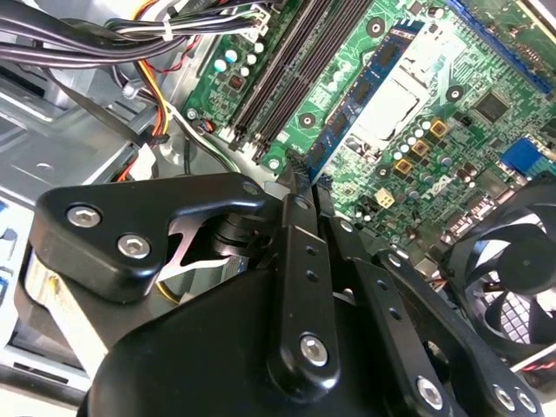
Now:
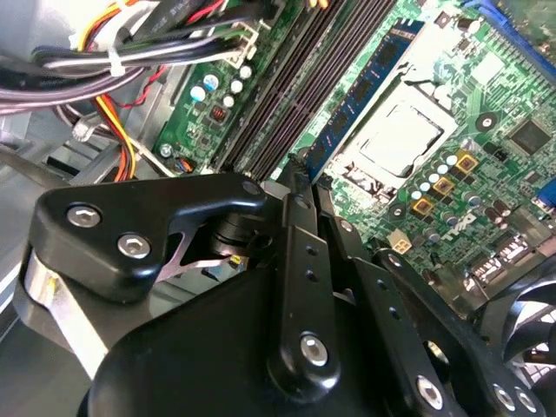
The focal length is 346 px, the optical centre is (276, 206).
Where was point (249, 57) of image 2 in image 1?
[262, 35]
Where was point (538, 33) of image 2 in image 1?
[486, 17]
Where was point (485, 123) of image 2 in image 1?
[453, 95]
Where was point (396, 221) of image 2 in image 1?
[382, 181]
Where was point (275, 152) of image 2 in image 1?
[281, 116]
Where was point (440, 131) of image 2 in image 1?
[417, 100]
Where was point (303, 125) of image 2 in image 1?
[304, 94]
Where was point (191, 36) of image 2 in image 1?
[221, 13]
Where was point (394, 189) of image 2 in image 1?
[380, 151]
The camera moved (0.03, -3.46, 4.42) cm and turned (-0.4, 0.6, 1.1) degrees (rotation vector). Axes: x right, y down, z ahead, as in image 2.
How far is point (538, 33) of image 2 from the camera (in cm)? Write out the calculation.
Same point in image 1: (486, 17)
Lens distortion: small
Corrected for the turn = (486, 17) rotated by (0.4, -0.6, -1.1) degrees = (478, 11)
Disparity in x = 478 - 538 = -60 px
Pixels from centre = 478 - 276 = 202 px
Depth = (focal length * move right - pixels from centre * move ahead) / disparity = (346 * 0.03 - 202 * 4.42) / (-60) = (10.38 - 892.84) / (-60) = -882.46 / (-60) = 14.7 cm
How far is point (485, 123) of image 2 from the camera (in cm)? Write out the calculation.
Same point in image 1: (453, 95)
Lens distortion: small
Corrected for the turn = (453, 95) rotated by (0.4, -0.6, -1.1) degrees = (447, 90)
Disparity in x = 447 - 485 = -38 px
Pixels from centre = 447 - 276 = 171 px
Depth = (focal length * move right - pixels from centre * move ahead) / disparity = (346 * 0.03 - 171 * 4.42) / (-38) = (10.38 - 755.82) / (-38) = -745.44 / (-38) = 19.6 cm
